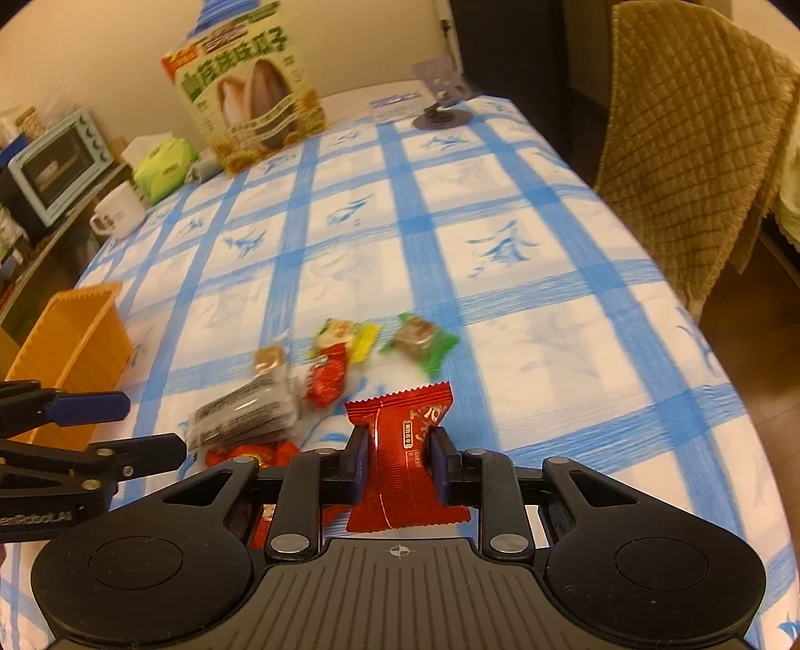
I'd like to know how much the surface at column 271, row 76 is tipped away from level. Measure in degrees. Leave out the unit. 89
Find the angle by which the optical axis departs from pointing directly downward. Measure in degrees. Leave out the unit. 42
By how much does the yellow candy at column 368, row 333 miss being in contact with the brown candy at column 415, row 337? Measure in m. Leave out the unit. 0.018
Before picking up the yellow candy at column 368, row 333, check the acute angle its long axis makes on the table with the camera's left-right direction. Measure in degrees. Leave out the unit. 69
